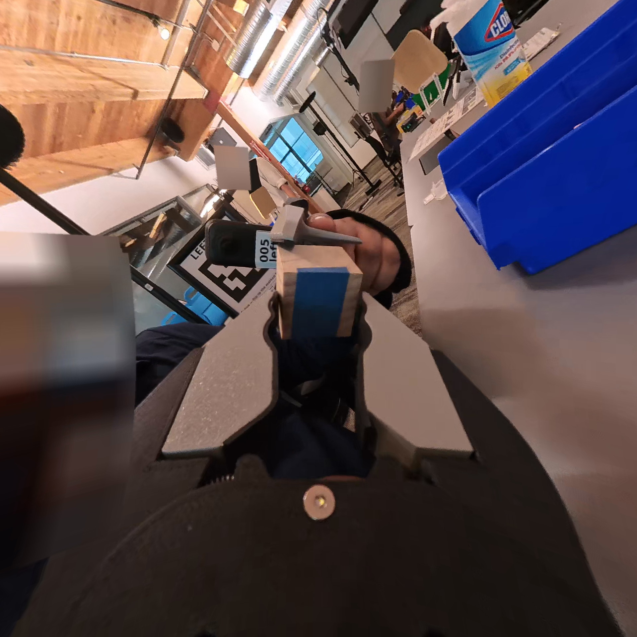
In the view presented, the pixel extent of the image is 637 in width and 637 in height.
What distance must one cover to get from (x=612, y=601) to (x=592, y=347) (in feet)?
0.43

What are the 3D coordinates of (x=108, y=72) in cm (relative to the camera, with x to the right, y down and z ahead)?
(-233.4, -273.6, 296.8)

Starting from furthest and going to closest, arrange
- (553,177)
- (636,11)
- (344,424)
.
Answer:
(344,424), (636,11), (553,177)

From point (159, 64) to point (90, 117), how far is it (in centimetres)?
123.3

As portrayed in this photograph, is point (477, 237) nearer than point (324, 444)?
Yes

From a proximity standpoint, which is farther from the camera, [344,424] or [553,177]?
[344,424]

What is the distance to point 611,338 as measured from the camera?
17.3 centimetres

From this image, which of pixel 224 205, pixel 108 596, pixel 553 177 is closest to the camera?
pixel 108 596

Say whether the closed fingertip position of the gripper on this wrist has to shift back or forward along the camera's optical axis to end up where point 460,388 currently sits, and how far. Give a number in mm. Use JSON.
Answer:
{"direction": "back", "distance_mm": 74}

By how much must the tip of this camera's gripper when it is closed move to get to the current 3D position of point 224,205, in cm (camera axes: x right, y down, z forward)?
(-28.2, -32.4, 65.1)

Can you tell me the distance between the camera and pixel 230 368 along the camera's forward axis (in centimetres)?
8.5

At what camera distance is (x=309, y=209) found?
458.4 cm

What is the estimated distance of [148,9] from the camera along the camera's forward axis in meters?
2.99

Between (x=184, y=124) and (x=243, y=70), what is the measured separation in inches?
65.26

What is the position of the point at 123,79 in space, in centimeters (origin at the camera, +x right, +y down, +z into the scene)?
(-225.5, -276.1, 308.7)

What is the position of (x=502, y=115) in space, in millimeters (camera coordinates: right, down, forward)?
(227, -250, 329)

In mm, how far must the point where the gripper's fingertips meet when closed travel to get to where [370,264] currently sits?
90

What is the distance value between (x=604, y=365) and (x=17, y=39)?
165.43 inches

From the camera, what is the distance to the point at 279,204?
2772 millimetres

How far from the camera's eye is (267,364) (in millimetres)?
87

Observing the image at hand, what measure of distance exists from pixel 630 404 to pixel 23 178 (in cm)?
489.2

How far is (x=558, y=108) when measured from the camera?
1.023 feet

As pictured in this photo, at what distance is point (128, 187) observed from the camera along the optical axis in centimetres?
408.6

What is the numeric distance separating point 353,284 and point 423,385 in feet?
0.21

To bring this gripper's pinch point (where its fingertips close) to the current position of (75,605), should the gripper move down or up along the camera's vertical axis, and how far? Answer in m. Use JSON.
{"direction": "down", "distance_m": 0.056}

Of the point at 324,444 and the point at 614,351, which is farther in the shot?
the point at 324,444

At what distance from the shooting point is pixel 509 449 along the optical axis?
0.206ft
